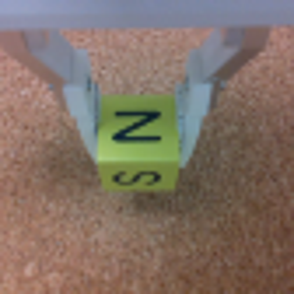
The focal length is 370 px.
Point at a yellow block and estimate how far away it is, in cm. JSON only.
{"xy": [138, 134], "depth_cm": 16.4}
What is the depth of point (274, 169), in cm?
22.7
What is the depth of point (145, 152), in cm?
16.0
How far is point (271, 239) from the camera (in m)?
0.204
